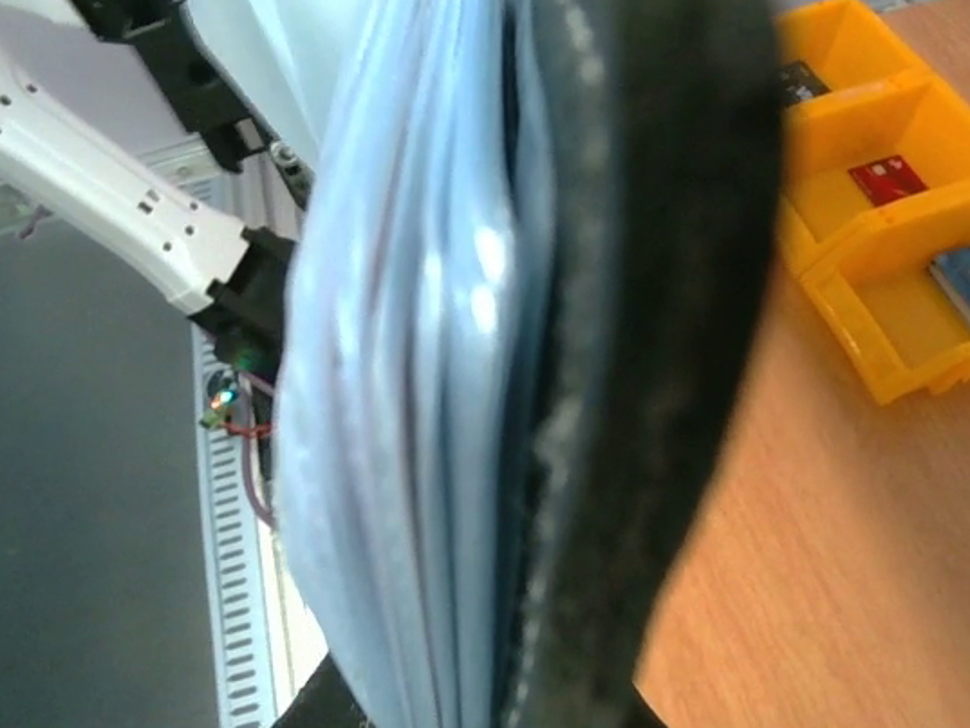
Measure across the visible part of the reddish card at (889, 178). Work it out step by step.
Physical span ≈ 5.3 cm
Edges: (860, 189), (913, 170)
Span in pixels = √((913 - 860)² + (189 - 170)²) = 56 px
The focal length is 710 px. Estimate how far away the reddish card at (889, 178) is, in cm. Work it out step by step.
Distance = focal length × physical span / span in pixels = 710 × 5.3 / 56 = 67.2 cm
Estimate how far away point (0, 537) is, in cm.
56.9
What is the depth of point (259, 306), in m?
0.477
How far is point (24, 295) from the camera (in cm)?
69.3
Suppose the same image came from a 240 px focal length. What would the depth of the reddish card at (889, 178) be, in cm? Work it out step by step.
Distance = focal length × physical span / span in pixels = 240 × 5.3 / 56 = 22.7 cm
